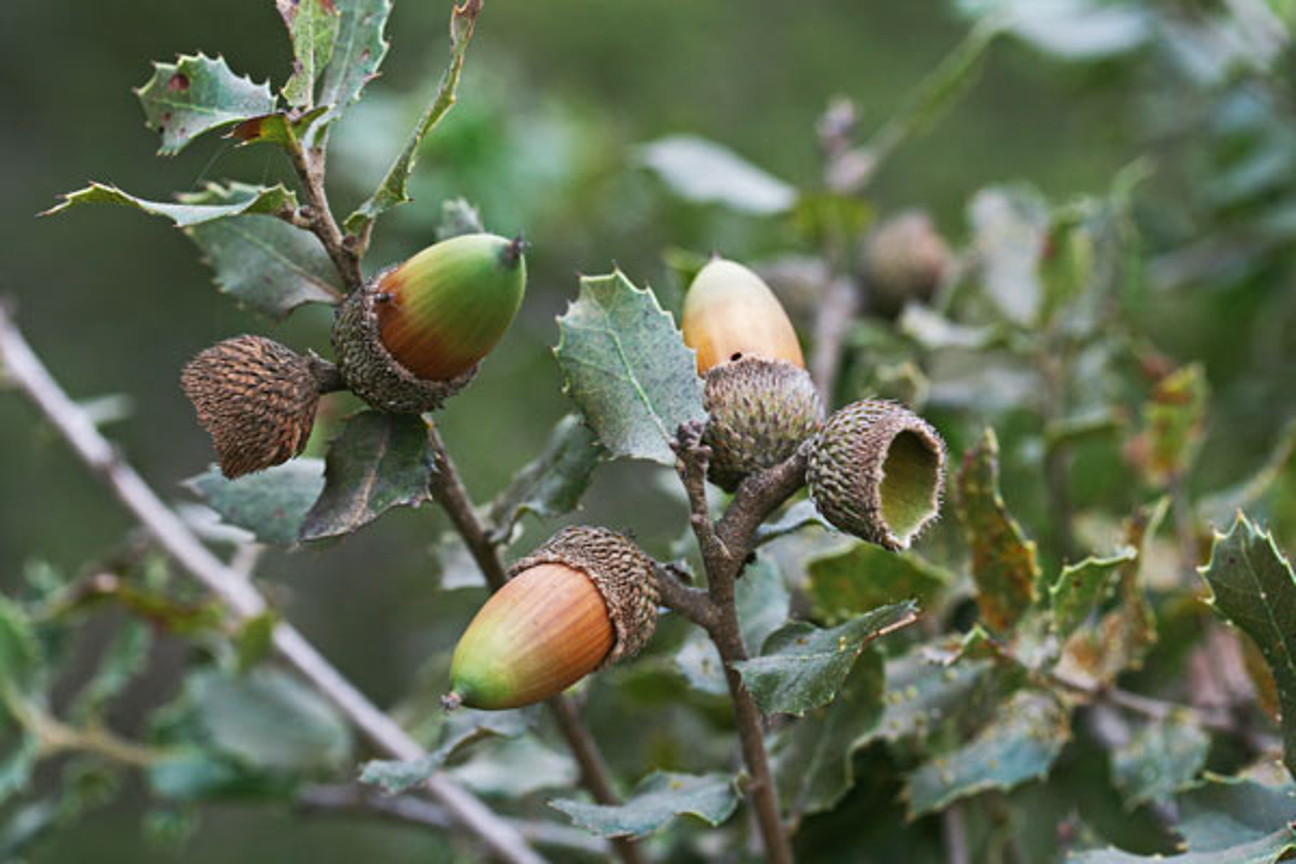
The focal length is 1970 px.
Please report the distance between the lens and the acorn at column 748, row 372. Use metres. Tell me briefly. The depth of the acorn at column 748, row 372 is 0.272m.
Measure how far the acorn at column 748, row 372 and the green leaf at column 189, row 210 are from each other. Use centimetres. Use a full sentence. distance from the acorn at column 748, row 372 to the green leaf at column 189, row 210 is roughly 7.8cm
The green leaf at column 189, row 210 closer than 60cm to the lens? Yes.
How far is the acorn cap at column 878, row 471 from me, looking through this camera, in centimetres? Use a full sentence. In camera coordinates, the acorn cap at column 878, row 471 has a depth of 24.6cm.
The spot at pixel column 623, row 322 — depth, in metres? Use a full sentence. The z-distance from the camera to the spot at pixel column 623, row 322 is 0.269m.
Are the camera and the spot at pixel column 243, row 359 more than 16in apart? No.
